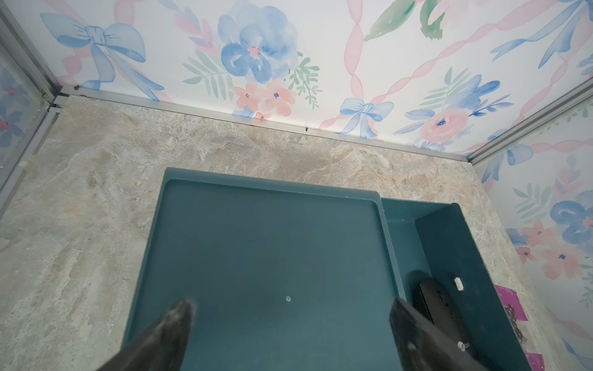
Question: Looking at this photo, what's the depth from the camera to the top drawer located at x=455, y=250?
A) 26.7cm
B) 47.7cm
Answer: A) 26.7cm

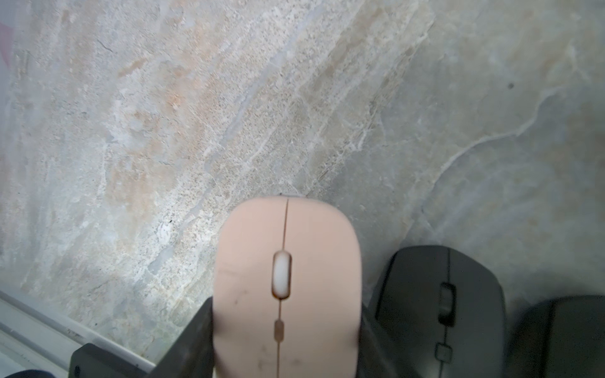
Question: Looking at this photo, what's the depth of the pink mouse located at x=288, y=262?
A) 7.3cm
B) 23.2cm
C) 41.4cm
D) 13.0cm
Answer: A) 7.3cm

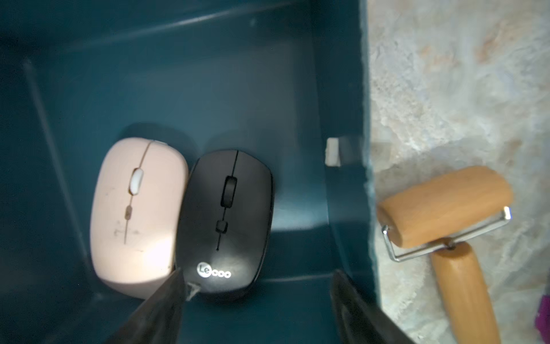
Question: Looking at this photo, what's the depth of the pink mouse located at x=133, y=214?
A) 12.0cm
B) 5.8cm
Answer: A) 12.0cm

